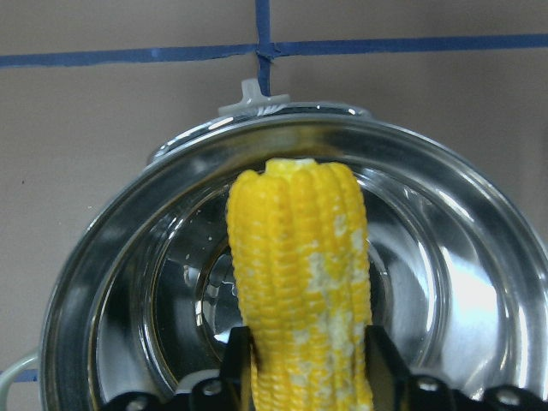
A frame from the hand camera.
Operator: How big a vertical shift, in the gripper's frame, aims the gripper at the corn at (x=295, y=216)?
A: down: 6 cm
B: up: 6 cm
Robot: B: up: 6 cm
